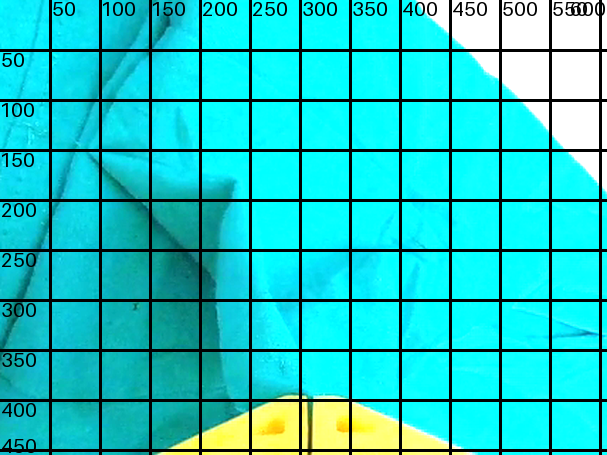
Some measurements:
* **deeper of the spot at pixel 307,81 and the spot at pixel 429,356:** the spot at pixel 429,356
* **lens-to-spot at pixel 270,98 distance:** 6 inches
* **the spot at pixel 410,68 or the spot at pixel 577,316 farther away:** the spot at pixel 577,316
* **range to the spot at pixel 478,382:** 10 inches
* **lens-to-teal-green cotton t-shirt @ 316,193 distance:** 7 inches
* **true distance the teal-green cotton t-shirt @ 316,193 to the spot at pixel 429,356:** 4 inches
